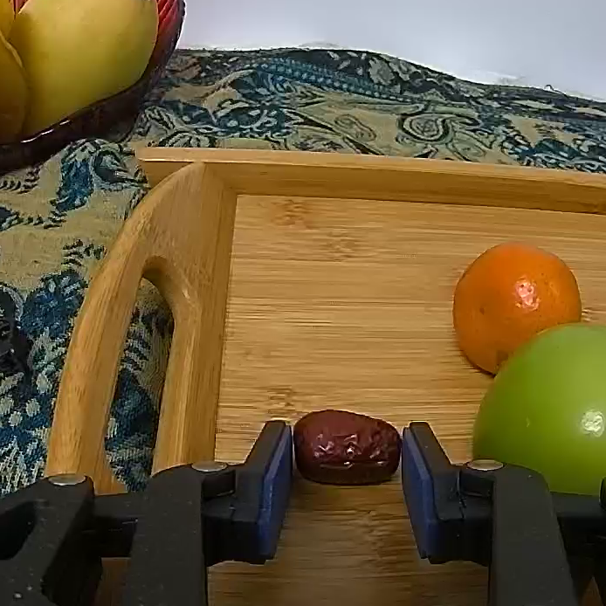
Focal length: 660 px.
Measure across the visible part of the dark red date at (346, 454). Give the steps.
Actual size ≈ 1.9 cm
Edge pixels: (346, 411), (346, 485)
Size in pixels = 485 - 411 = 74 px
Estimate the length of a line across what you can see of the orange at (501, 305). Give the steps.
Actual size ≈ 4.2 cm
Edge pixels: (454, 336), (564, 264)
Size in pixels = sqrt((564 - 454)^2 + (336 - 264)^2) = 131 px
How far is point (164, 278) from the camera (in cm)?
21.1
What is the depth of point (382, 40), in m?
0.561
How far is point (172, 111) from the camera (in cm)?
36.2
